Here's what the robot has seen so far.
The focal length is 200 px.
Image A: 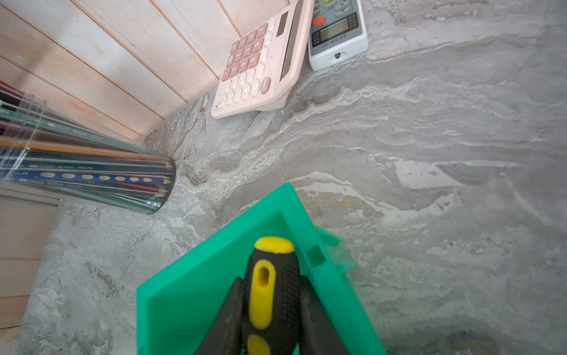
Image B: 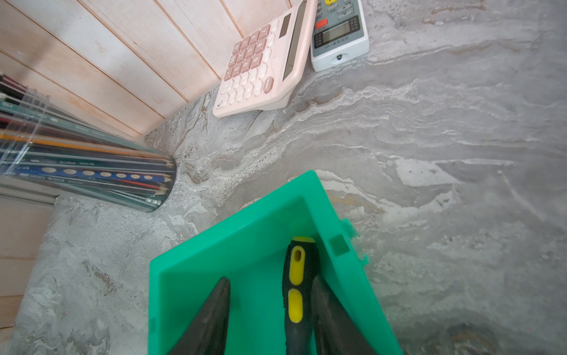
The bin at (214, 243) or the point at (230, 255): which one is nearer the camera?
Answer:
bin at (214, 243)
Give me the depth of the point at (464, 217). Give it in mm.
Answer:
123
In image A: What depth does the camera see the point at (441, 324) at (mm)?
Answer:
111
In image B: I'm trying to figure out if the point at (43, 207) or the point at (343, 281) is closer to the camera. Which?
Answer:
point at (343, 281)
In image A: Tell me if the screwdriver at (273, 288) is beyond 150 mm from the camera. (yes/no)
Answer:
No
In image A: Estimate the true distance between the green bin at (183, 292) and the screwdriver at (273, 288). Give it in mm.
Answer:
76
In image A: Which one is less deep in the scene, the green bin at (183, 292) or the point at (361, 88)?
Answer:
green bin at (183, 292)
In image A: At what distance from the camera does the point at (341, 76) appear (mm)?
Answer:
200
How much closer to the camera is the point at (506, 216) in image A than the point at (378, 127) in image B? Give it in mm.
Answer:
56
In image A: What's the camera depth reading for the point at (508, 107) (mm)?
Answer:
128
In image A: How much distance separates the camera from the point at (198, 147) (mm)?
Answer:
288
